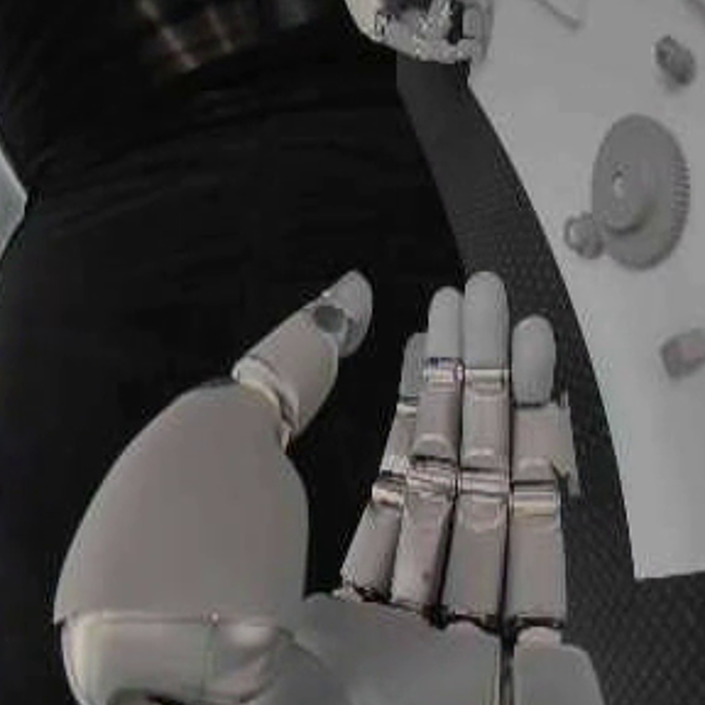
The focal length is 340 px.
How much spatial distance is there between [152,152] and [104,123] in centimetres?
27.9

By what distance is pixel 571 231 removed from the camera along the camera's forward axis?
175 millimetres

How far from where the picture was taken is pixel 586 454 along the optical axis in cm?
19.5

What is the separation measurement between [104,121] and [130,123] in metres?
0.121

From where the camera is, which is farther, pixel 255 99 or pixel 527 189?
pixel 255 99

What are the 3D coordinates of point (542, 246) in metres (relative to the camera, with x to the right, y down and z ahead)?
(0.153, -0.072, 0.244)

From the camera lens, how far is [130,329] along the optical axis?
0.764 meters

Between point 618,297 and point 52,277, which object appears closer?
point 618,297

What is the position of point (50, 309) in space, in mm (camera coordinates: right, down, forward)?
(-976, -147, 807)

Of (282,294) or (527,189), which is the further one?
(282,294)

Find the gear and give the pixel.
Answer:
(637, 192)

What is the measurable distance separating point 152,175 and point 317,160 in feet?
2.101

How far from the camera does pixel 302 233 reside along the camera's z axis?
0.882 meters

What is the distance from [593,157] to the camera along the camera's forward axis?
16.7 cm

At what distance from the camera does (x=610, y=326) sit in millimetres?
170

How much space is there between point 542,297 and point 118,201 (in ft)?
4.445

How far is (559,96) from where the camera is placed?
18.7 cm

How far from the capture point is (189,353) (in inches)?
28.39
